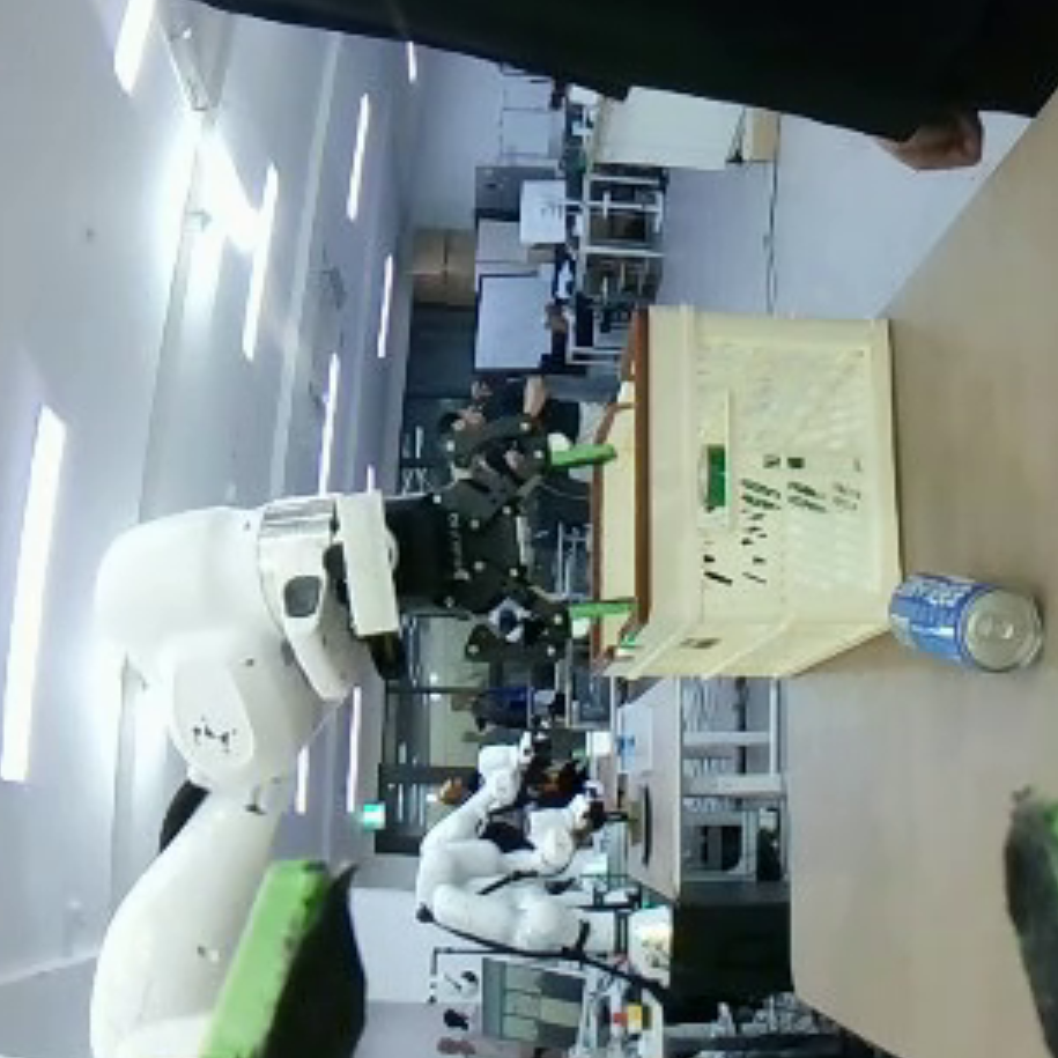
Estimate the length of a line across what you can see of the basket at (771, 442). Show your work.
Actual size ≈ 17.7 cm
Edge pixels: (645, 491), (898, 509)
Size in pixels = √((898 − 645)² + (509 − 491)²) = 254 px
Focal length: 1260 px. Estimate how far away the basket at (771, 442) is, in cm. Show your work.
Depth = focal length × actual size / size in pixels = 1260 × 17.7 / 254 = 87.8 cm
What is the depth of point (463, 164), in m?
4.768
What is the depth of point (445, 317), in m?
4.752
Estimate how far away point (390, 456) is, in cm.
471.0
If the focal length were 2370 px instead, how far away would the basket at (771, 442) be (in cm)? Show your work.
Depth = focal length × actual size / size in pixels = 2370 × 17.7 / 254 = 165.2 cm
